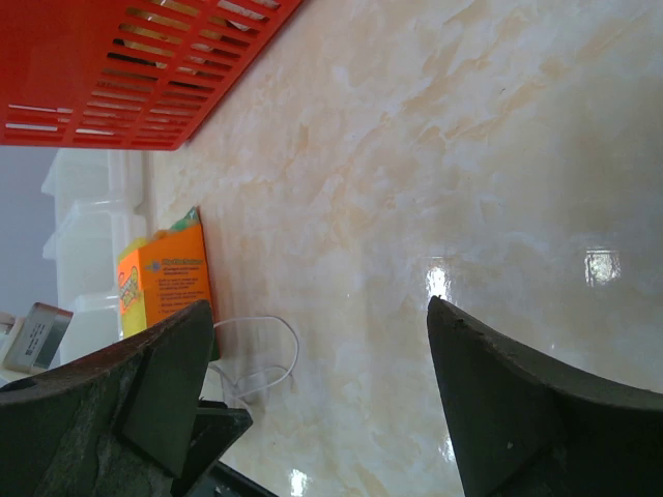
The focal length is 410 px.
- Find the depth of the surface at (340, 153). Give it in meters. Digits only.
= 0.271
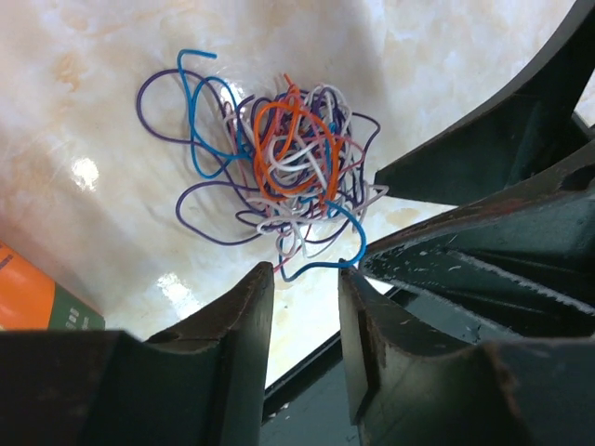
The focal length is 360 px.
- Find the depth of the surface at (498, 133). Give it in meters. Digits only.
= 0.164
